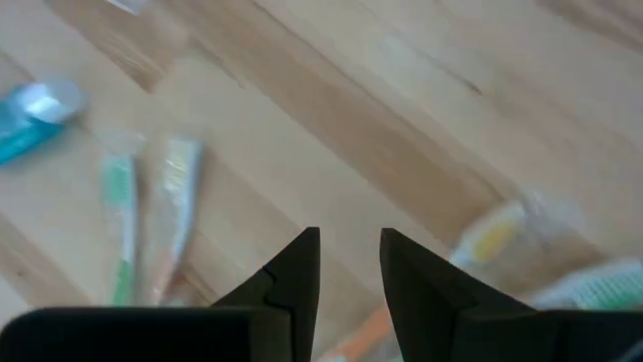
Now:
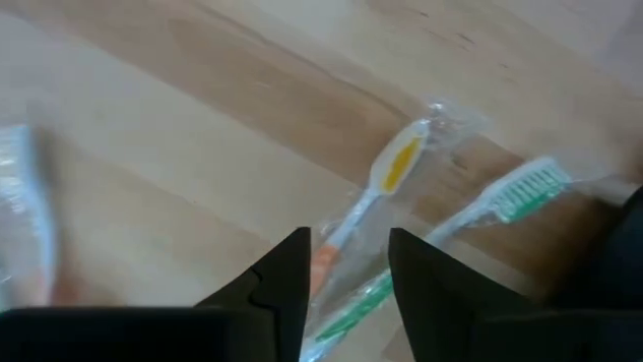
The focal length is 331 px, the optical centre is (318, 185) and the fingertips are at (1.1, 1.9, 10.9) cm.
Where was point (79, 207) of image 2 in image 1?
[212, 213]
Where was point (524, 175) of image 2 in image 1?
[612, 275]
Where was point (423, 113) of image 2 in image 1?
[518, 196]
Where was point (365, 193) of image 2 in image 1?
[453, 253]
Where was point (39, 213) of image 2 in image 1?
[185, 210]
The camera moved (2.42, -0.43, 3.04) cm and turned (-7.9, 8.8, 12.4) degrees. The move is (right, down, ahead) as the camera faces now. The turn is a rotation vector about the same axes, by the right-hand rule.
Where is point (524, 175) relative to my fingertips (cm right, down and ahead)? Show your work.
Same point in image 1: (612, 275)
Lens distortion: small
Corrected for the turn = (612, 275) rotated by (7.9, -8.8, -12.4) degrees = (534, 169)
Parallax in x = 534 - 524 = 10 px
Pixels from centre = 534 - 318 = 216 px
Depth = (focal length * move right - pixels from centre * move ahead) / parallax = (331 * 2.42 - 216 * 3.04) / 10 = (801.02 - 656.64) / 10 = 144.38 / 10 = 14.4 cm
Right of the camera = (x - centre x) * depth / focal length = (524 - 318) * 14.4 / 331 = 9.0 cm
Down from the camera = (y - centre y) * depth / focal length = (175 - 185) * 14.4 / 331 = -0.4 cm
Offset = (right, down, depth) - fingertips = (9.0, -0.4, 14.4) - (1.1, 1.9, 10.9) = (7.9, -2.3, 3.5) cm
Between the fingers? no
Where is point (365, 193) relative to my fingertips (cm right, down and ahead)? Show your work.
Same point in image 1: (453, 253)
Lens distortion: small
Corrected for the turn = (453, 253) rotated by (7.9, -8.8, -12.4) degrees = (402, 181)
Parallax in x = 402 - 365 = 37 px
Pixels from centre = 402 - 318 = 84 px
Depth = (focal length * move right - pixels from centre * move ahead) / parallax = (331 * 2.42 - 84 * 3.04) / 37 = (801.02 - 255.36) / 37 = 545.66 / 37 = 14.7 cm
Right of the camera = (x - centre x) * depth / focal length = (365 - 318) * 14.7 / 331 = 2.1 cm
Down from the camera = (y - centre y) * depth / focal length = (193 - 185) * 14.7 / 331 = 0.4 cm
Offset = (right, down, depth) - fingertips = (2.1, 0.4, 14.7) - (1.1, 1.9, 10.9) = (1.0, -1.5, 3.8) cm
Between the fingers? no
